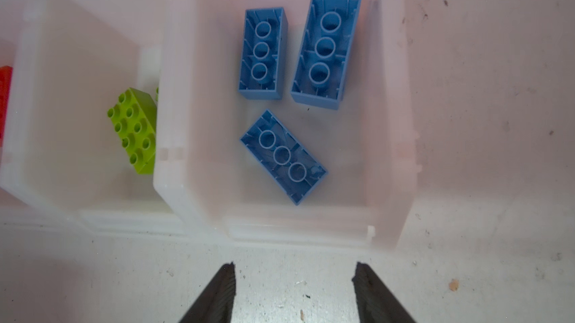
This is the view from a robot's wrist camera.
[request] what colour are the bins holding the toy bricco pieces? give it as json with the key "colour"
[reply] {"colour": "white"}
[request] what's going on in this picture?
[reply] a gripper's two dark fingers are in front of white bins with toy building bricks sorted into them by colour.
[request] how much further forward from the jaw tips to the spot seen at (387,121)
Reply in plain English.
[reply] The spot seen at (387,121) lies ahead of the gripper tips, along the gripper axis, by 0.034 meters.
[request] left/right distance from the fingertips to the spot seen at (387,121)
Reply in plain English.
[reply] Measured sideways from the fingers, the position of the spot seen at (387,121) is 0.045 meters to the right.
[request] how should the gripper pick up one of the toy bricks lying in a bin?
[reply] open the jaws, come straight down over the brick and squeeze gently on its two long sides without bumping the bin walls.
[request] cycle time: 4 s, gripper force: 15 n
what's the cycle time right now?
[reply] 4 s
